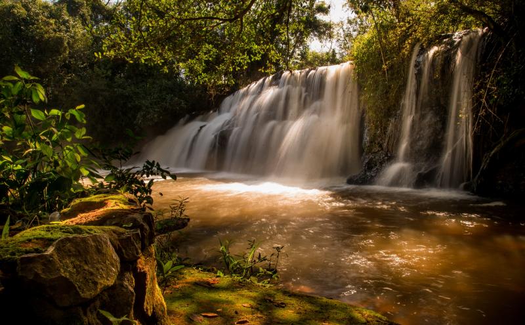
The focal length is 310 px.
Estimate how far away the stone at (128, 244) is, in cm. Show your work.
Opposite edges: (131, 230), (131, 261)
True size: about 15.1 cm
Size in pixels = 261 - 230 = 31 px
Distance from the camera = focal length * true size / size in pixels = 310 * 15.1 / 31 = 151.0 cm
